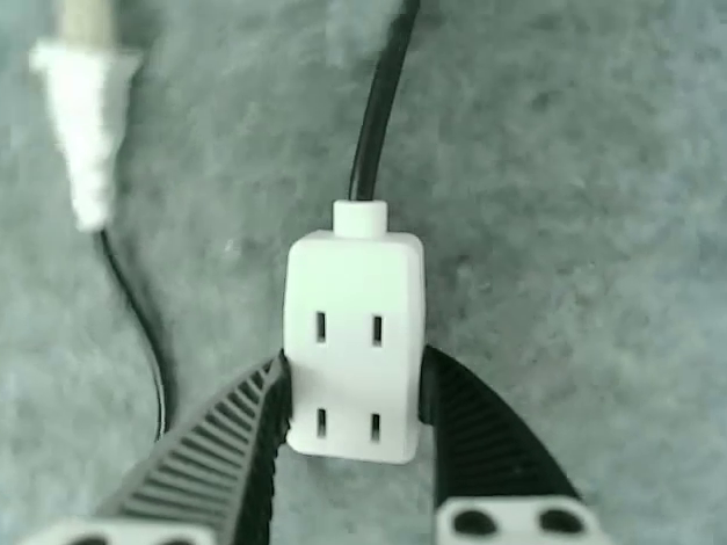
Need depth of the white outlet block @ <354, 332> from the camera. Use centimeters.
10.9 centimeters
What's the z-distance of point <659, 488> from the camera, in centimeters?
15.5 centimeters
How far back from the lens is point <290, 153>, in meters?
0.133 meters
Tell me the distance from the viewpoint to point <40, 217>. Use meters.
0.134 meters
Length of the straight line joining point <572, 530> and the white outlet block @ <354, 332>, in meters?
0.052 meters
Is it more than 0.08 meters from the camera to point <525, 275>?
Yes
